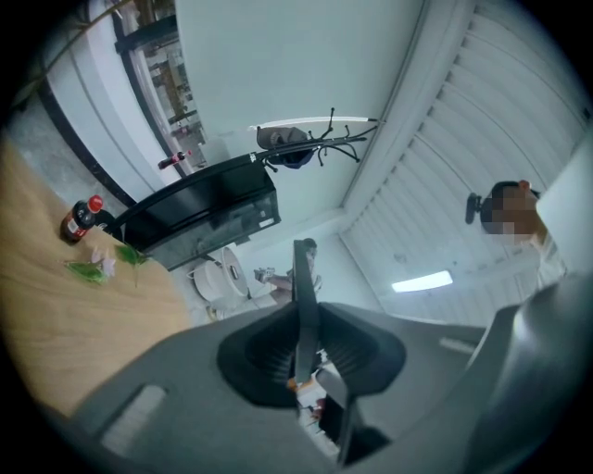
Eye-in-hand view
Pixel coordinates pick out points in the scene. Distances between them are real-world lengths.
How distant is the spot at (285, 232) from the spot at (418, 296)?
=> 273 cm.
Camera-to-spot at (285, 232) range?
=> 240 cm.
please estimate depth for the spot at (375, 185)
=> 203 cm.
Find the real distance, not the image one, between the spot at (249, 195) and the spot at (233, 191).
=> 9 cm.
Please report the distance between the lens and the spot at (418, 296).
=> 200 cm.
